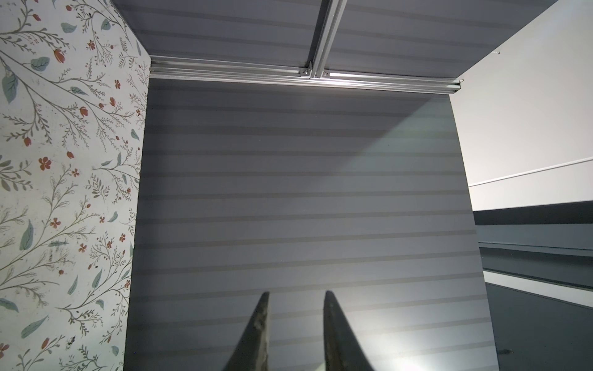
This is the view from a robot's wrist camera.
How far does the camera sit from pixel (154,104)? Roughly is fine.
Approx. 57cm

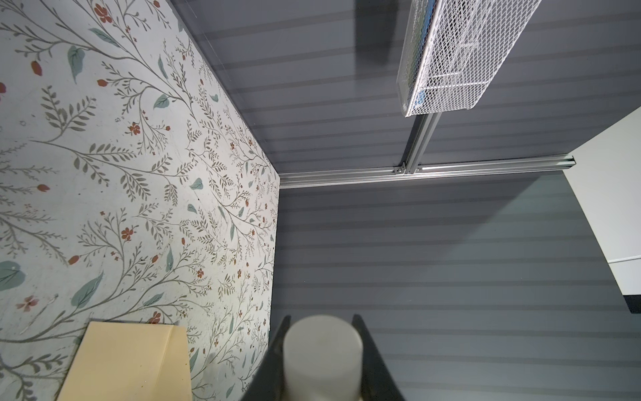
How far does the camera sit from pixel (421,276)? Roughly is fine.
Approx. 66cm

